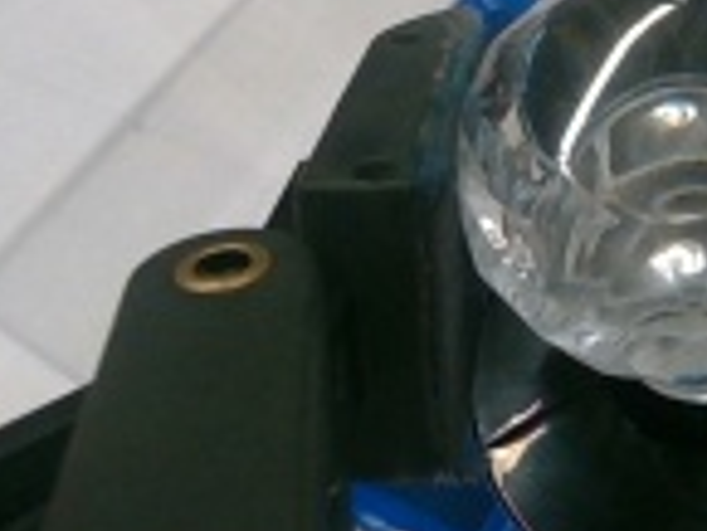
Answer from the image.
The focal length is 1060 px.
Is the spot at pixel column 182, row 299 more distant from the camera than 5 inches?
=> No.
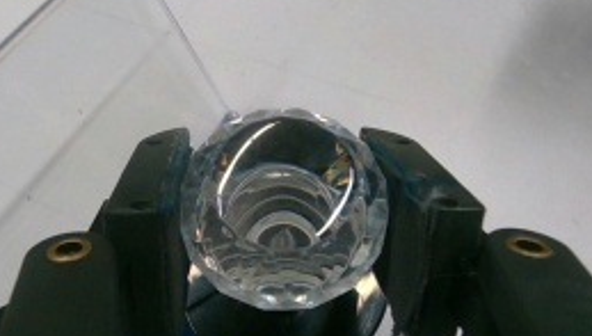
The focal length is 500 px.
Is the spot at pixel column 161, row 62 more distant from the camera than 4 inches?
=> Yes.
